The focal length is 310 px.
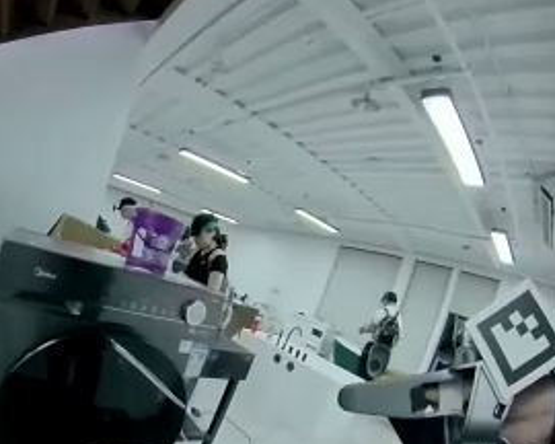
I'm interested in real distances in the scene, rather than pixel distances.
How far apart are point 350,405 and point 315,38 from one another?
247.9 centimetres

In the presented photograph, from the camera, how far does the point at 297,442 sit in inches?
97.88

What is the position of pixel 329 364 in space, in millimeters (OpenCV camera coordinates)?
(634, 1450, 3282)

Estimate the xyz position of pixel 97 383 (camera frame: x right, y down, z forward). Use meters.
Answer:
(-0.365, 0.346, 0.529)

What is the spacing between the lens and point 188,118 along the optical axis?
383.0 cm

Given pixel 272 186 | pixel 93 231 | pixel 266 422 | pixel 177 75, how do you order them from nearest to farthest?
pixel 93 231 → pixel 266 422 → pixel 177 75 → pixel 272 186

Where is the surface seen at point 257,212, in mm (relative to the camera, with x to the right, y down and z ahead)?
(-404, -201, 6994)

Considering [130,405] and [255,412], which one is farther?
[255,412]

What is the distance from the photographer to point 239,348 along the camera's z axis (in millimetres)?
1477

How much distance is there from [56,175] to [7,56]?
83.4 cm

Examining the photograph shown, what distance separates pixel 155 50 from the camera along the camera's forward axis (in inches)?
89.55

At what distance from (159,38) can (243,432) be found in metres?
3.13

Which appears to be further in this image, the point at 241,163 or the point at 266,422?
the point at 241,163

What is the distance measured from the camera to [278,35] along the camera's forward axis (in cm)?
231.5

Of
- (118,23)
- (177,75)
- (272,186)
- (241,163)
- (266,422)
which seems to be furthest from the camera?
(272,186)

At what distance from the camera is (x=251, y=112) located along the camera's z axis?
350.5cm

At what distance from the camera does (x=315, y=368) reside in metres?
2.96

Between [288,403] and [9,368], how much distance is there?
2936 millimetres

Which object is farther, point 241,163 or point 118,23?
point 241,163

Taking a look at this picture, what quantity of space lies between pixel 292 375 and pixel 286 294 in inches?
158.50

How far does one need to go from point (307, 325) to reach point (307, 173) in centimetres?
250.3

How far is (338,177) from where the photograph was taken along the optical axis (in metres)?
4.69

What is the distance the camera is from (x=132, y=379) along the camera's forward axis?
0.59 m
